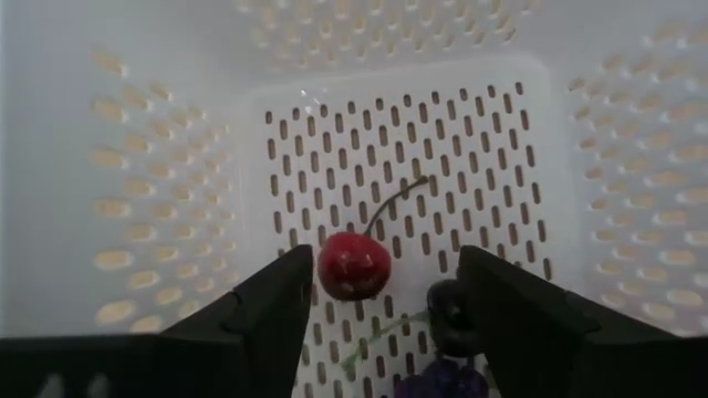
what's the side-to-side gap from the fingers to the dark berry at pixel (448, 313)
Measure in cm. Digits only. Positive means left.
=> -1.9
